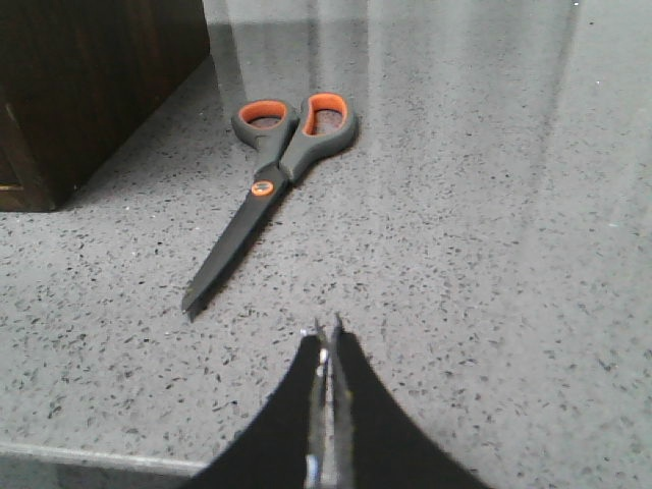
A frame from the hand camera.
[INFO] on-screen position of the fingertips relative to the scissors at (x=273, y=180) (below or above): below
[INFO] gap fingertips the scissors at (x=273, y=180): 16.4 cm
